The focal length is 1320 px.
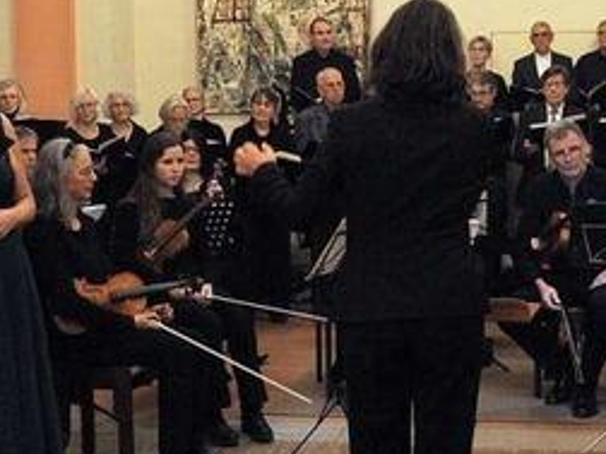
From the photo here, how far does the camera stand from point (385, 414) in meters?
2.98

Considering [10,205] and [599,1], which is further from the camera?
[599,1]

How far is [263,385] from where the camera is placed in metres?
5.95

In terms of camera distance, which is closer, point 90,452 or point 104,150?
point 90,452

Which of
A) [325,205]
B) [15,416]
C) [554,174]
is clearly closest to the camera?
[325,205]

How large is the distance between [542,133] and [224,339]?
3416 mm

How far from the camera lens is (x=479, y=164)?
2946 millimetres

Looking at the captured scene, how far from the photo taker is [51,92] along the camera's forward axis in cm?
1059

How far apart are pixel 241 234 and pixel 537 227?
1.44 m

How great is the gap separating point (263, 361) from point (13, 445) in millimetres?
3107

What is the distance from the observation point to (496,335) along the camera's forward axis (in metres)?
7.97

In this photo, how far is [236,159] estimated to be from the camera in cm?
306

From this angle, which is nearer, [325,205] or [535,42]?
[325,205]

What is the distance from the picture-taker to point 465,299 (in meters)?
2.91

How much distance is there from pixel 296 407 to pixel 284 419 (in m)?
0.25

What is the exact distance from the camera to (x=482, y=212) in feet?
22.7

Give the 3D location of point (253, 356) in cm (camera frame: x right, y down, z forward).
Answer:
(-21, 54, 557)

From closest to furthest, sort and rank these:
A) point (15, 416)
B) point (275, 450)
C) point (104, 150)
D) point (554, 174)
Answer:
point (15, 416) → point (275, 450) → point (554, 174) → point (104, 150)

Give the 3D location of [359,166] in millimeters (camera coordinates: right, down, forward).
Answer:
(125, -133, 2914)

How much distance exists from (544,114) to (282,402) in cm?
326

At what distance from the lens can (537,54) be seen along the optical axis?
393 inches

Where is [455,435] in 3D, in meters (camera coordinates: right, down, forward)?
(0.34, 0.47, 2.98)

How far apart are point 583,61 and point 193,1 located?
3321 millimetres
